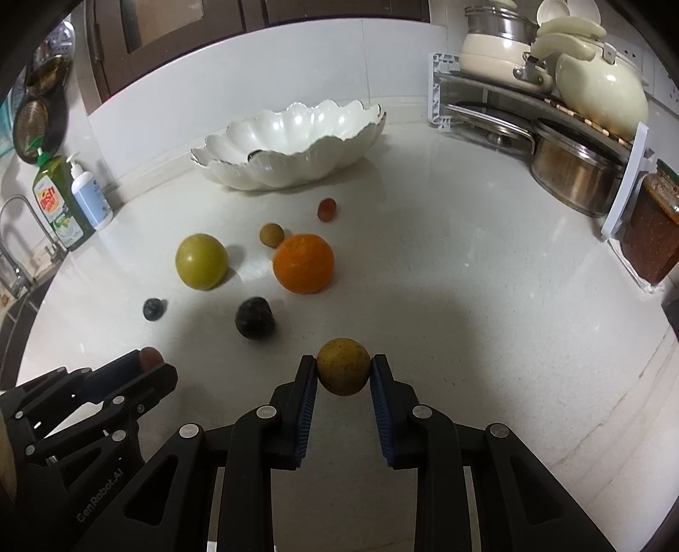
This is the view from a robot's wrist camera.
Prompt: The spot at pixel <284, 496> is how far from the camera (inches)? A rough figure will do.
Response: 4 inches

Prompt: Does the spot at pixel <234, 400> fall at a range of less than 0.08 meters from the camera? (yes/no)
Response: no

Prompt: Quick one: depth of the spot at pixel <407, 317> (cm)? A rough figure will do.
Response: 18 centimeters

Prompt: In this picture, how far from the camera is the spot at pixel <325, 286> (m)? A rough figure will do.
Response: 0.20 meters

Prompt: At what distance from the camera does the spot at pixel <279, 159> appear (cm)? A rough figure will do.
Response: 23 centimeters

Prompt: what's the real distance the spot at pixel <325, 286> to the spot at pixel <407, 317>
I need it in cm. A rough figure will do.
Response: 7 centimeters

